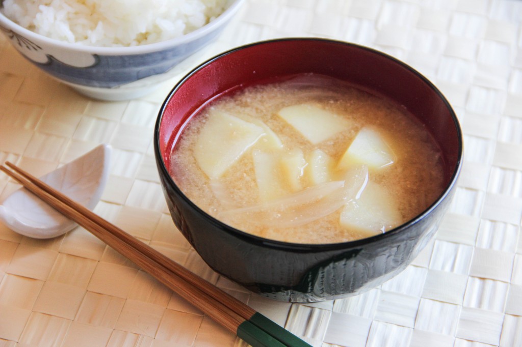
the sliced onion at (306, 202) depth:
33.5 centimeters
measured depth of the bowl rim at (311, 245):
29.7 centimeters
the bowl rim at (311, 245) → the potato chunk at (313, 122) length:
8.3 centimeters
the miso soup observed depth:
35.1 centimeters
